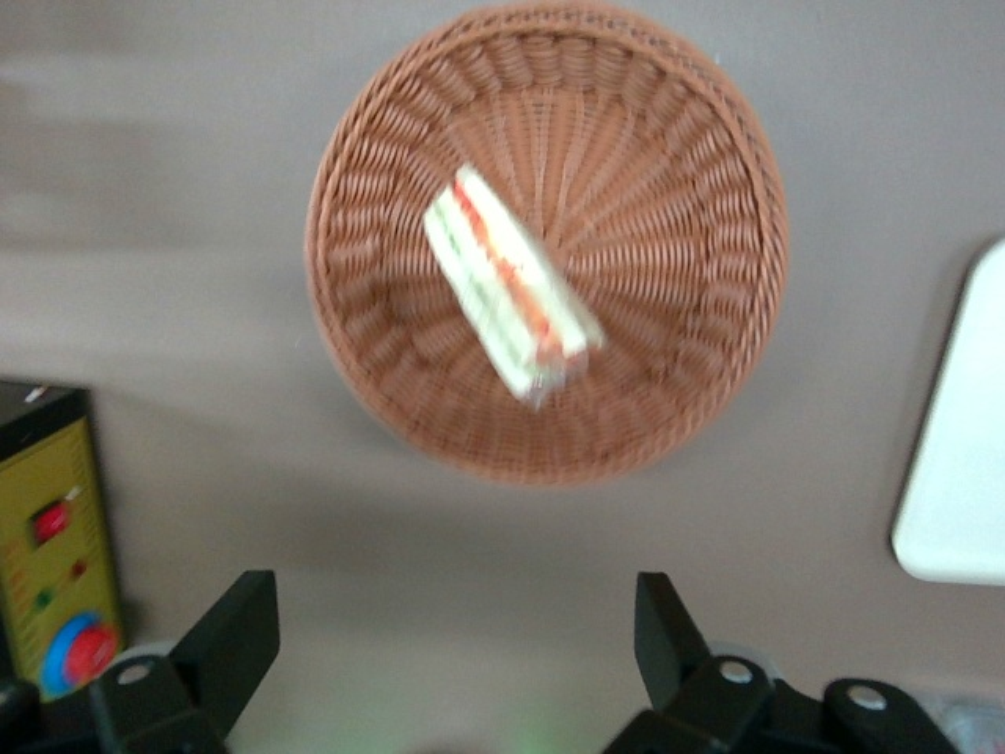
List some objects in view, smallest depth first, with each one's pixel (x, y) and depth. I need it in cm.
- wrapped sandwich: [533, 329], 32.2 cm
- brown wicker basket: [646, 175], 39.2 cm
- yellow control box: [60, 625], 46.3 cm
- white plastic tray: [950, 523], 47.3 cm

